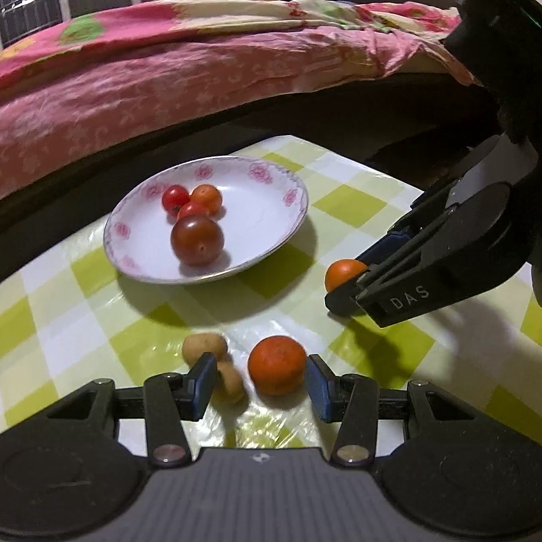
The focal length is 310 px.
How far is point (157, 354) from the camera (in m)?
0.204
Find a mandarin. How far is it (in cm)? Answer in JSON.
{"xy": [277, 365], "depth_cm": 16.2}
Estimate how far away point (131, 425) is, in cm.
16.8
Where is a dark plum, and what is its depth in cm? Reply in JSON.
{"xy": [197, 240], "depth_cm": 22.6}
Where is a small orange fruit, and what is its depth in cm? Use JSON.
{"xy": [207, 198], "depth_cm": 28.0}
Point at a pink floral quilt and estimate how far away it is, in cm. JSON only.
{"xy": [131, 80], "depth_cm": 27.3}
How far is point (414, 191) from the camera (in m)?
0.298
